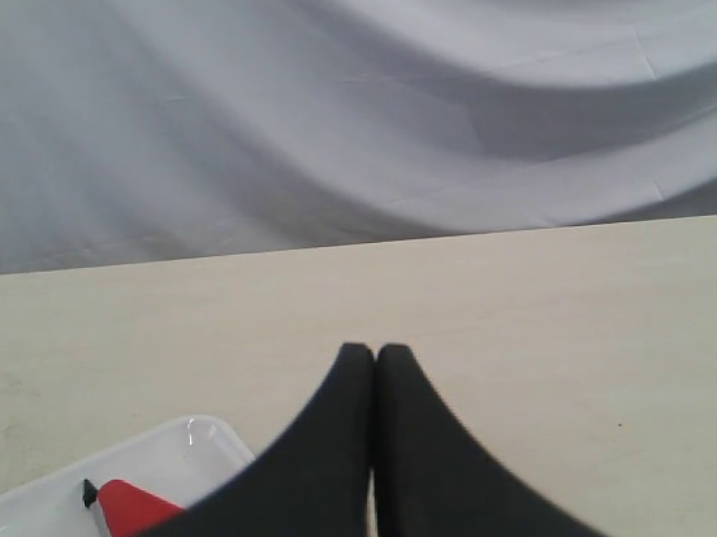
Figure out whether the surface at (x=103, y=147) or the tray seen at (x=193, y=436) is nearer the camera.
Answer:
the tray seen at (x=193, y=436)
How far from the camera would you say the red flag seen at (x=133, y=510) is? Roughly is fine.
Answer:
about 384 mm
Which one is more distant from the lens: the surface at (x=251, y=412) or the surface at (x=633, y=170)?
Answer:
the surface at (x=633, y=170)
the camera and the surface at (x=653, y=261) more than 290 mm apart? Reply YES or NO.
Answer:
YES
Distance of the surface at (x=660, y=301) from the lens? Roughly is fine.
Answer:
about 566 mm
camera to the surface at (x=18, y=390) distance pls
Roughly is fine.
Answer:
about 518 mm
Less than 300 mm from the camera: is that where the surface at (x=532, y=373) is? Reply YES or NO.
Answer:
NO
